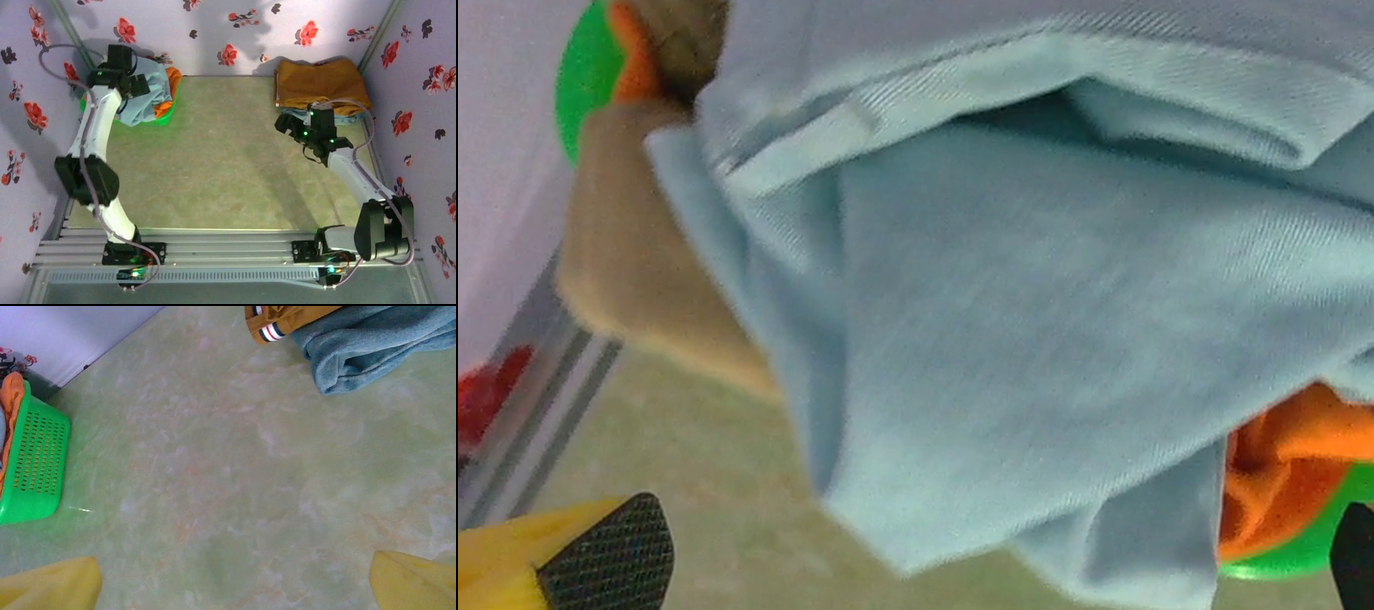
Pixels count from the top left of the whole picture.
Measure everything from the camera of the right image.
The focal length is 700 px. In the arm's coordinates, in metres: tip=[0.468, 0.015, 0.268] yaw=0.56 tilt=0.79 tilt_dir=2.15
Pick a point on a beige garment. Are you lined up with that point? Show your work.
Beige garment: pixel (641, 274)
Going straight down, the gripper lands at: (1009, 482)
Error right in the picture ≈ -0.121 m
Error up in the picture ≈ 0.062 m
Picture right, in the arm's axes = (cos(yaw), sin(yaw)) = (cos(0.56), sin(0.56)) = (0.847, 0.531)
Picture up, in the arm's axes = (-sin(yaw), cos(yaw)) = (-0.531, 0.847)
Move = error right · picture right + error up · picture up = -0.121 · (0.847, 0.531) + 0.062 · (-0.531, 0.847) = (-0.135, -0.012) m
Goal = tip + move = (0.468, 0.015) + (-0.135, -0.012) = (0.333, 0.003) m
Distance to move = √((-0.135)² + (-0.012)²) = 0.136 m
Lined up (within 0.02 m)? 0.136 ≥ 0.02, so no
